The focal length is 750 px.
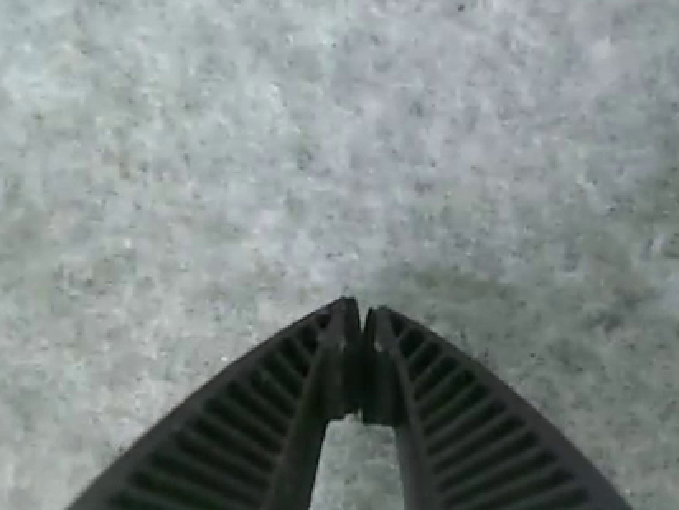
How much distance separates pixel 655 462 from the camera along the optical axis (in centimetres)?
13.9

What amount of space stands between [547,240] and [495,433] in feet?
0.173

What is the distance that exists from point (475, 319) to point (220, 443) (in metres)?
0.059

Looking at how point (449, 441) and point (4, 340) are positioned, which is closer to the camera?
point (449, 441)

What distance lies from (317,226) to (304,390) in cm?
4.1

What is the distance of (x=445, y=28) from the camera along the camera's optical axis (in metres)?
0.140

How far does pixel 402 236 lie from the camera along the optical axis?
13.9cm

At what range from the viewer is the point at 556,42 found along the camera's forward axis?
0.459 ft

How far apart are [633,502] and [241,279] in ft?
0.272

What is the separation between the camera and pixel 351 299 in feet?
0.431

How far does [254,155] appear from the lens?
14.0 centimetres

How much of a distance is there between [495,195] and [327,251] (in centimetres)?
3.3

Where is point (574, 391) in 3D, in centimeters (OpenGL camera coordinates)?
(4.4, -2.5, -13.9)

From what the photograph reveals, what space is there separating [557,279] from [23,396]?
9.8 cm

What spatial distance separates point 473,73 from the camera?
140 mm

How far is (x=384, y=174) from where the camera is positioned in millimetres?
139

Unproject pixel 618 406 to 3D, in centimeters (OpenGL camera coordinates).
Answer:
(5.2, -2.8, -13.9)

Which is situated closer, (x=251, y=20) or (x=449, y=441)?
(x=449, y=441)

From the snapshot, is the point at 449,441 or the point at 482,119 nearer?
the point at 449,441

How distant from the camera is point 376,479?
138 millimetres

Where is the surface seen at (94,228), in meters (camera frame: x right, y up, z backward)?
(-0.044, 0.005, -0.140)
